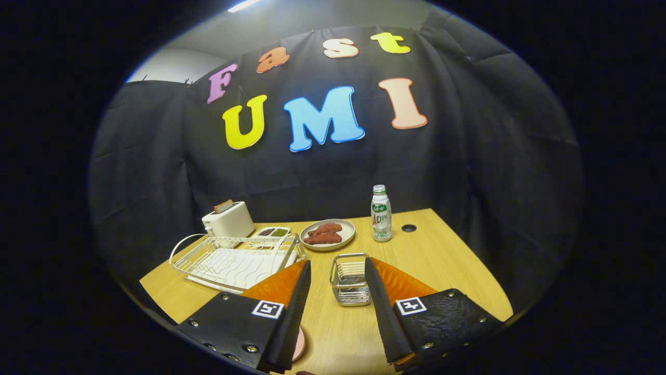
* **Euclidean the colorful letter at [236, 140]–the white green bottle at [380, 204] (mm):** 822
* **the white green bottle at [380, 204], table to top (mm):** 202
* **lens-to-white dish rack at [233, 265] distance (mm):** 443
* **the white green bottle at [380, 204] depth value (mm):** 487
